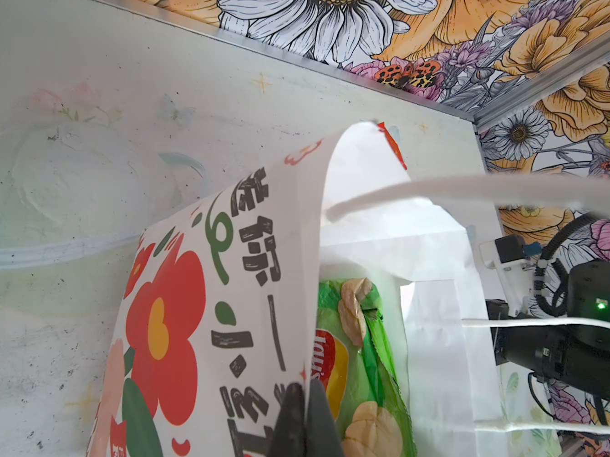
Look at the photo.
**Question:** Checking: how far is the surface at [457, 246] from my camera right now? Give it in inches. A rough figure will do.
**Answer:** 9 in.

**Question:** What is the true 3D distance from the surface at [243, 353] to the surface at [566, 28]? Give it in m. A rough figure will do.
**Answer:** 0.81 m.

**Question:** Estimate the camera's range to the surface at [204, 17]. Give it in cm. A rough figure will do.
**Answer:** 47 cm.

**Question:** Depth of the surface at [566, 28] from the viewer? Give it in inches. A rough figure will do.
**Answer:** 23 in.

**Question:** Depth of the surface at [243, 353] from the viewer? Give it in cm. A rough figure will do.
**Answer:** 11 cm.

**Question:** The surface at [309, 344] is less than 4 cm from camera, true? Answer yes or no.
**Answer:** No.

